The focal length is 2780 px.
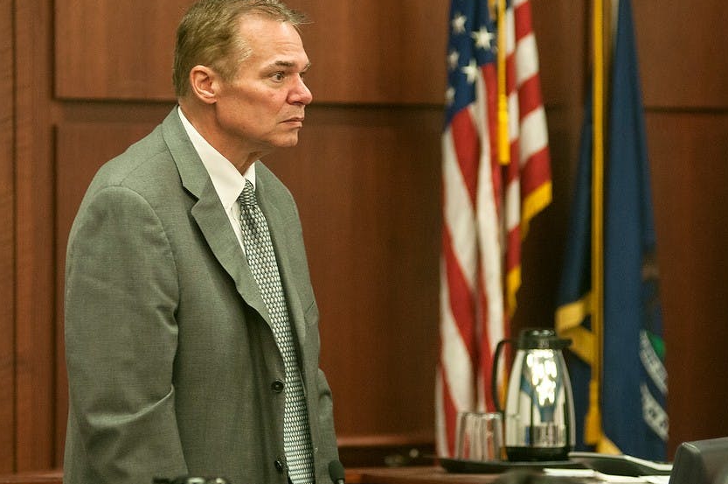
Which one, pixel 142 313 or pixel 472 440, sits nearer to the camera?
pixel 142 313

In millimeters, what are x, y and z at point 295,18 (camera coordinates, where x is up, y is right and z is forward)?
(463, -142, 5766)

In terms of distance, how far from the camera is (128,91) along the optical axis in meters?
8.09

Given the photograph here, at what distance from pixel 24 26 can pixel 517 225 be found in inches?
65.2

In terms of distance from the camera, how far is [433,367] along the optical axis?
8.80m

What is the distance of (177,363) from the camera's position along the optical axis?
5158 millimetres

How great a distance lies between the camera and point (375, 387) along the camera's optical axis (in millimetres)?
8711

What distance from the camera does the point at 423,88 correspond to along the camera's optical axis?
343 inches

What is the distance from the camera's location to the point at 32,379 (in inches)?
311

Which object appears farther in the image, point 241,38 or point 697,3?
point 697,3

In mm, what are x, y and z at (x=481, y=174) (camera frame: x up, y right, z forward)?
(203, 355, 8358)

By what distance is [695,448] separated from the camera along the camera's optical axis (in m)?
4.06

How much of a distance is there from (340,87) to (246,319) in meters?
3.33

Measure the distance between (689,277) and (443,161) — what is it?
128cm

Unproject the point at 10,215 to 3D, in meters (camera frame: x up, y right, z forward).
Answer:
(0.07, -1.00, 7.88)

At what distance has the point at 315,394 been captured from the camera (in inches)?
217

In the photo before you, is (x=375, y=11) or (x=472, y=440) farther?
(x=375, y=11)

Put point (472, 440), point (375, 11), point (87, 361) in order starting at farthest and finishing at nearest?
point (375, 11) > point (472, 440) > point (87, 361)

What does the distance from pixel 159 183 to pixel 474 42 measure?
3.32 metres

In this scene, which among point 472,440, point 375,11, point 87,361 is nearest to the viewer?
point 87,361

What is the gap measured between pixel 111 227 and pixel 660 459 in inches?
149

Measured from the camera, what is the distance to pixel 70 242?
5.20 m

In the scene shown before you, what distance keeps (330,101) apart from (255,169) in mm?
2600
